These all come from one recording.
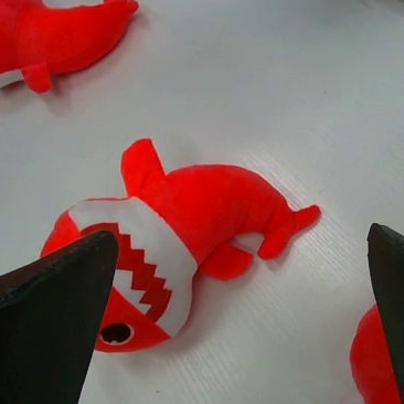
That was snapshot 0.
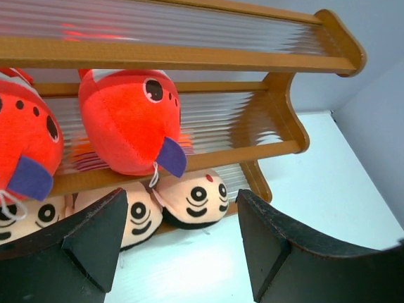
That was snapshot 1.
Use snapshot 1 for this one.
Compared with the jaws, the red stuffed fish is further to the left in the image.
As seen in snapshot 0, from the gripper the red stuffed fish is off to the left.
